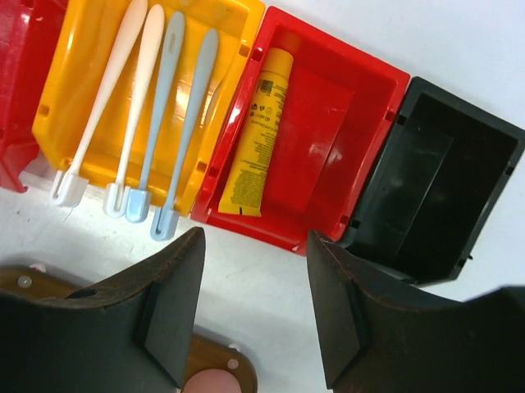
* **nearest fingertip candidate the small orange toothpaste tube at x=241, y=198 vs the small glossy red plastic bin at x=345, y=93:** The small orange toothpaste tube
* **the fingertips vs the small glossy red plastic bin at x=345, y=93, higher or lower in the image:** Lower
